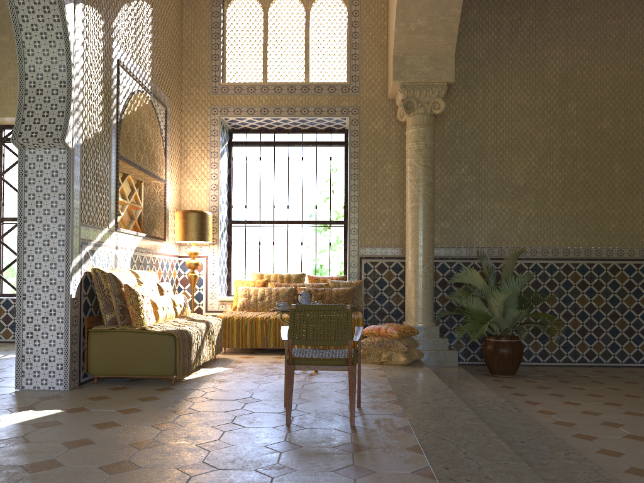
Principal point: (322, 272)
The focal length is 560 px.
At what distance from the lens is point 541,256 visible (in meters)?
11.9

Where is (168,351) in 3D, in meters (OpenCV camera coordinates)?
(-2.05, 1.05, 7.46)

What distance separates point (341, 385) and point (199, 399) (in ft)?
6.51

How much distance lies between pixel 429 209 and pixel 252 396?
19.4ft

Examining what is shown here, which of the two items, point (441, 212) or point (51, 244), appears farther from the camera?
point (441, 212)

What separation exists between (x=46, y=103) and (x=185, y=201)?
5.07m

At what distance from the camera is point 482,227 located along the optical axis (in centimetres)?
1195

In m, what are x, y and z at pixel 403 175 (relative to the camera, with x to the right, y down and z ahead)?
(1.76, -2.10, 12.02)

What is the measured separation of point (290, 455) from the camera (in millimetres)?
4611

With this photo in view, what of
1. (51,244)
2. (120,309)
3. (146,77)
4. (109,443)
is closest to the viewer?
(109,443)

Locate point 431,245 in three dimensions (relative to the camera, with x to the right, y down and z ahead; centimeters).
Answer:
(218, -54, 1113)

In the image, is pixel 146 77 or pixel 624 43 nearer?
pixel 146 77

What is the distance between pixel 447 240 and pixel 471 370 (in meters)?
2.79

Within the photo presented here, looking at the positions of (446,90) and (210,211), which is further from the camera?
(210,211)

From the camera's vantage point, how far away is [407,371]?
350 inches

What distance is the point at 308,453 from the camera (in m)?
4.65

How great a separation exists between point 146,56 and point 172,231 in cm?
340

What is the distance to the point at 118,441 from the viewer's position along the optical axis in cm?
495

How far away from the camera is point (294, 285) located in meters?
11.6

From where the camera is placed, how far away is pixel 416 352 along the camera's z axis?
9999 mm

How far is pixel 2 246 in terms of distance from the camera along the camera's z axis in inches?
509

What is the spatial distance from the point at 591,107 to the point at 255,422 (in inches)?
406

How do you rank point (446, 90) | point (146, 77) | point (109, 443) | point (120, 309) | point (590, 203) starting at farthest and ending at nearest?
point (590, 203), point (446, 90), point (146, 77), point (120, 309), point (109, 443)
